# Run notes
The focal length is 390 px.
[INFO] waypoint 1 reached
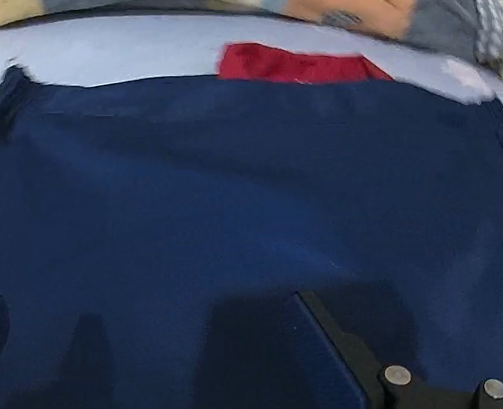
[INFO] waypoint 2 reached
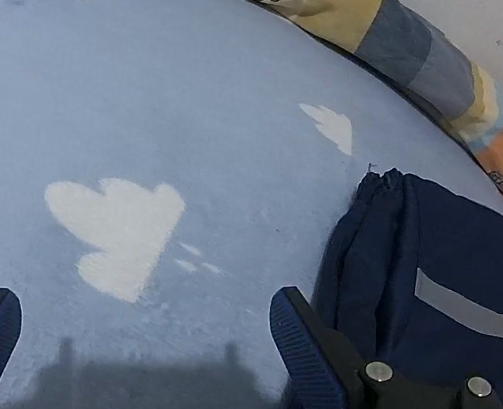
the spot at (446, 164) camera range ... 57.3 cm
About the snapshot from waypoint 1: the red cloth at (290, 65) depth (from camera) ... 34.9 cm
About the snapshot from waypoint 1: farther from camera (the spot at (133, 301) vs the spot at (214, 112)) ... The spot at (214, 112)
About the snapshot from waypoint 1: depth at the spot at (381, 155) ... 25.9 cm
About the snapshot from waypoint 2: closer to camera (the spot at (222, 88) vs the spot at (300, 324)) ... The spot at (300, 324)
